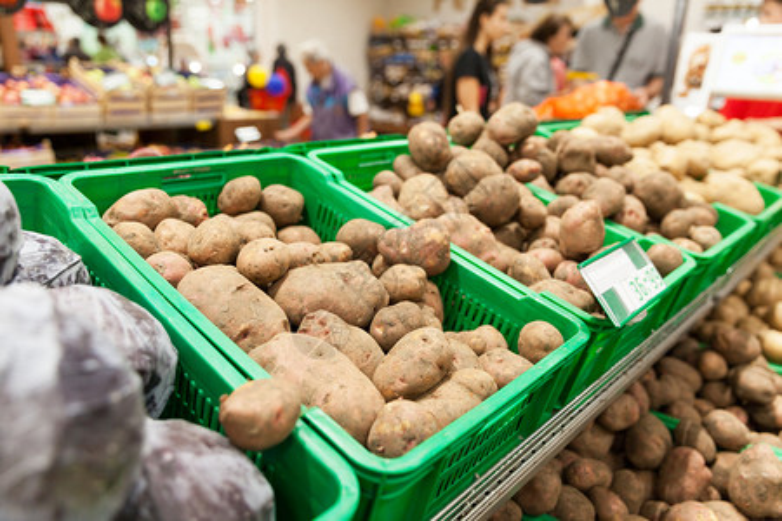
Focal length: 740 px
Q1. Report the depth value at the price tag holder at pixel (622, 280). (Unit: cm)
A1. The price tag holder at pixel (622, 280) sits about 78.2 cm away.

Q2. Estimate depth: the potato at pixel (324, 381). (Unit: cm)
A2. That's 65.2 cm.

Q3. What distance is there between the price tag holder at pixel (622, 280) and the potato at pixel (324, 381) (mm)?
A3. 342 mm

